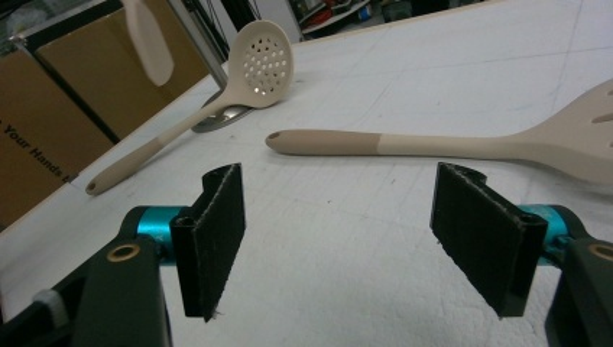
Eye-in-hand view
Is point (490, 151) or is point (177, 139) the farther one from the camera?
Point (177, 139) is the more distant one.
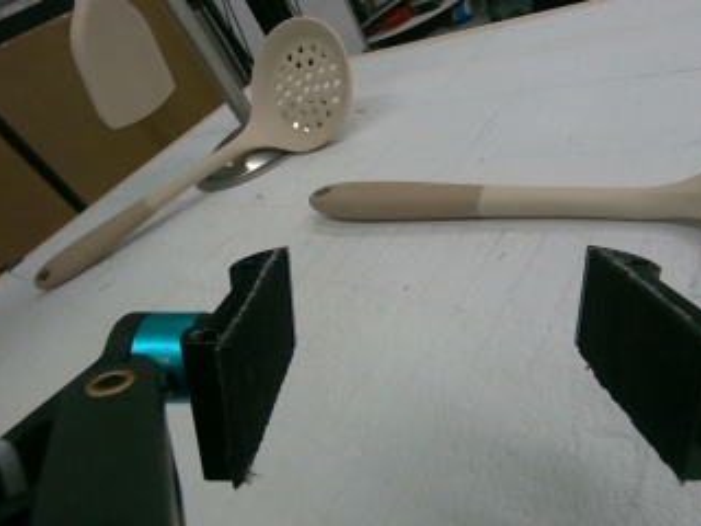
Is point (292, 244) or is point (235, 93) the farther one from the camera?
Point (235, 93) is the more distant one.
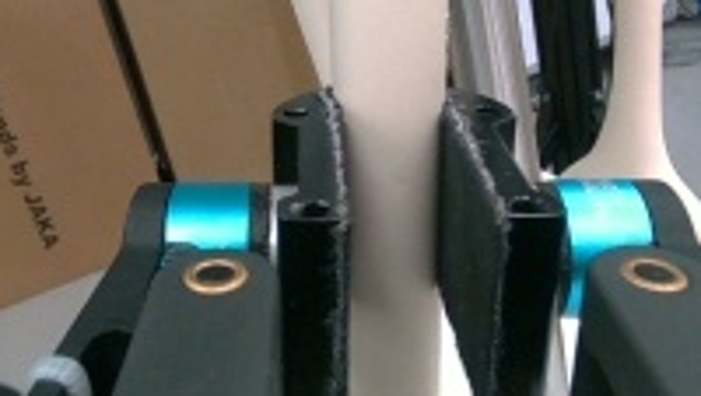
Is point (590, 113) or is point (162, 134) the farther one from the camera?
Point (162, 134) is the more distant one.
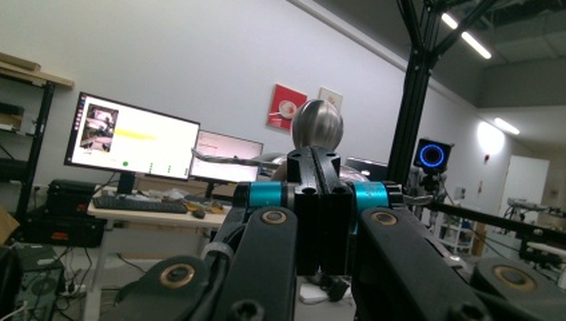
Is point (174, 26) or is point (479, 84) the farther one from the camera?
Point (479, 84) is the more distant one.
